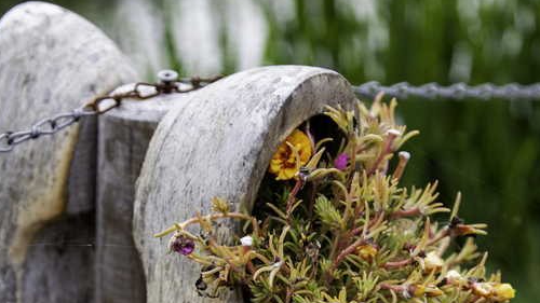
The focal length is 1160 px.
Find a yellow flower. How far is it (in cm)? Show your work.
Location: (291, 155)
Endpoints: (277, 177), (306, 136)
Size in the image = √((306 − 277)² + (177 − 136)²) = 50 px
Actual size ≈ 2.6 cm
Depth = focal length × actual size / size in the image = 1160 × 2.6 / 50 = 60.3 cm
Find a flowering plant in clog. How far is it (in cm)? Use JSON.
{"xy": [363, 297], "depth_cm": 55.0}
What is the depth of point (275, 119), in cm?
57.4
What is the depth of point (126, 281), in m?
0.684
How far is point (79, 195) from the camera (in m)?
0.693
